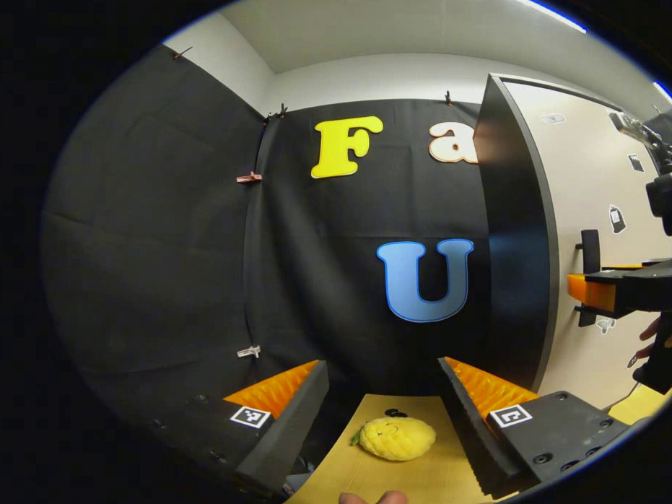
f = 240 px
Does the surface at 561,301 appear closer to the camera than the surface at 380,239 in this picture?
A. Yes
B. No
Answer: A. Yes
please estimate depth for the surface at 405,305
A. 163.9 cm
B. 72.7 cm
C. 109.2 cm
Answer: B. 72.7 cm
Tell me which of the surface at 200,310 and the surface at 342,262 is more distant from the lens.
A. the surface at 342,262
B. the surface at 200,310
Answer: A. the surface at 342,262
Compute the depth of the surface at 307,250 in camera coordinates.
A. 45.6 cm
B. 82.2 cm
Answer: B. 82.2 cm
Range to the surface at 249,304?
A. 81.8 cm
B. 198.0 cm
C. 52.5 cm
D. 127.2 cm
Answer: A. 81.8 cm
